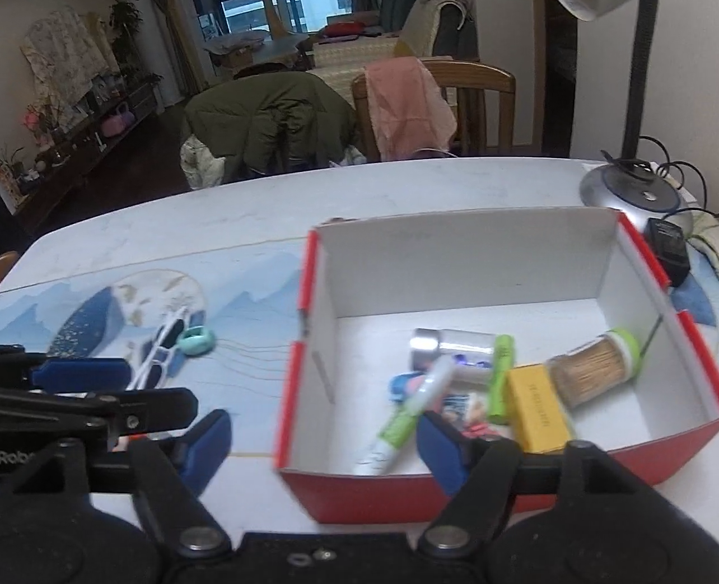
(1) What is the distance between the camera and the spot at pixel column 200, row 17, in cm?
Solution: It's about 392.1 centimetres away.
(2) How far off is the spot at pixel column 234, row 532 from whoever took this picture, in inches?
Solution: Depth: 10.5 inches.
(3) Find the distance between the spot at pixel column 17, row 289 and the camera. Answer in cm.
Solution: Maybe 57.2 centimetres.
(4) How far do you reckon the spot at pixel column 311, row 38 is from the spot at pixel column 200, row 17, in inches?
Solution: 67.7 inches
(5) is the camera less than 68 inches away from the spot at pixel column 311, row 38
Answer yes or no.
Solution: no
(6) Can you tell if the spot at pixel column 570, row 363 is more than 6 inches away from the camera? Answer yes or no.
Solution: yes
